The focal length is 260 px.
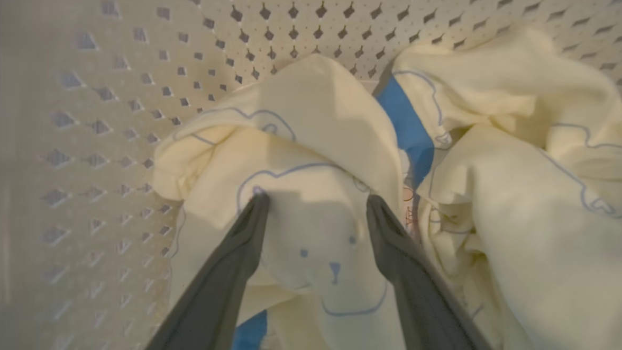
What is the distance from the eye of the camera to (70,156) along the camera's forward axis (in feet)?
0.385

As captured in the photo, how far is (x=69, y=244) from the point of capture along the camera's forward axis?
0.124 meters

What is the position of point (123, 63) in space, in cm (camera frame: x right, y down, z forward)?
(-8.1, -4.8, 11.0)

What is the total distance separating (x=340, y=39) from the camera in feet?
0.401

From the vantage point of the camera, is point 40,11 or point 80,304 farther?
point 80,304

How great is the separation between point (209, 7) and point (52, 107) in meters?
0.076

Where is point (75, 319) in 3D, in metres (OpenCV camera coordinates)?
(-0.115, 0.071, 0.126)

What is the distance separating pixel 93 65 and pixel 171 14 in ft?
0.127

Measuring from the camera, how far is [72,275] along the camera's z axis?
12.6 cm

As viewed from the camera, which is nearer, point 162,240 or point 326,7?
point 326,7

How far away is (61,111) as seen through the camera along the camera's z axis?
106 millimetres

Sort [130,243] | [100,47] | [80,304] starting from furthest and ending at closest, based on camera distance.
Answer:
[130,243] > [80,304] > [100,47]

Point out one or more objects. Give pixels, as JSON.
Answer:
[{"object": "clothes", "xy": [309, 140]}, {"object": "basket", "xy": [139, 87]}]

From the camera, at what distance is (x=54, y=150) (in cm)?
11.1

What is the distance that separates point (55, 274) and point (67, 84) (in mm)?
86

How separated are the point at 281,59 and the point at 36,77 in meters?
0.100

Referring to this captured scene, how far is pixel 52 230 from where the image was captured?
0.117m

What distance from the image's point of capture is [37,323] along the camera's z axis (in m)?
0.110
